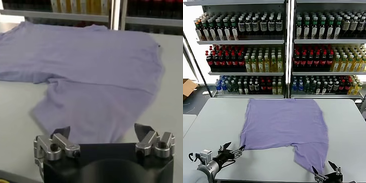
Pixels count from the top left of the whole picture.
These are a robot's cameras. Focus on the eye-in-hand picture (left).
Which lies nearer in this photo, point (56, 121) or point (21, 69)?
point (56, 121)

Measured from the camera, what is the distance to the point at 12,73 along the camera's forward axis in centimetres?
39.5

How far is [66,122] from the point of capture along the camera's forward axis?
28.3 centimetres

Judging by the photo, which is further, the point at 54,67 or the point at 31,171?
the point at 54,67

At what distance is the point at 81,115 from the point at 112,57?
238 millimetres

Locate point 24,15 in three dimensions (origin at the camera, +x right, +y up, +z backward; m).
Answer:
(-0.511, 0.580, -1.278)

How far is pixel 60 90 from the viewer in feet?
1.165

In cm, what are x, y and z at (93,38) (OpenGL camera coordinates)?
(0.9, 18.7, -58.4)

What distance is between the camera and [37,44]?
1.820ft

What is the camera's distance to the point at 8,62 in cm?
45.4

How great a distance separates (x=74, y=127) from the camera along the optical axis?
0.275m

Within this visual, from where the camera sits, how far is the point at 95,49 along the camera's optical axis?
0.513 metres

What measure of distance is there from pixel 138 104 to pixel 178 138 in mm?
93

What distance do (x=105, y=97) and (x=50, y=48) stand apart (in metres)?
0.289

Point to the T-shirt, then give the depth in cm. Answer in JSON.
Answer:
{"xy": [82, 55], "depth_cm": 48.6}

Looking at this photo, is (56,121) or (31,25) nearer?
(56,121)

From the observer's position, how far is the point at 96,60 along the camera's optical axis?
1.498ft

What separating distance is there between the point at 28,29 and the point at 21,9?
29.95 inches
